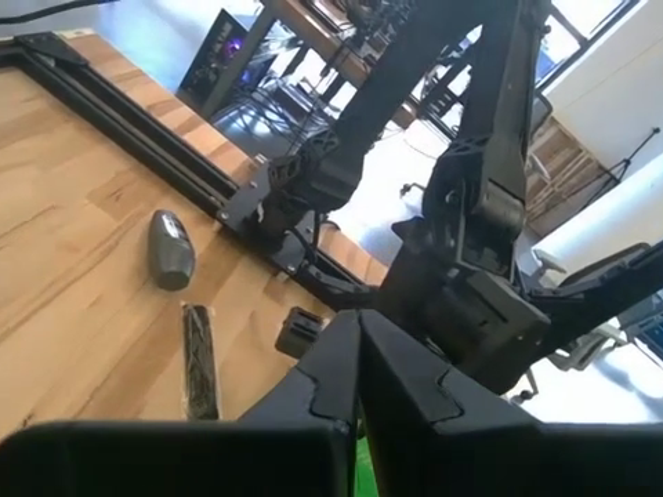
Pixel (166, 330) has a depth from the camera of 17.0 in.
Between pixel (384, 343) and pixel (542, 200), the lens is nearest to pixel (384, 343).
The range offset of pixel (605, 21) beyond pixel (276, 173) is 140.0 in.
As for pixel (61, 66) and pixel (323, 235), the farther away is pixel (323, 235).
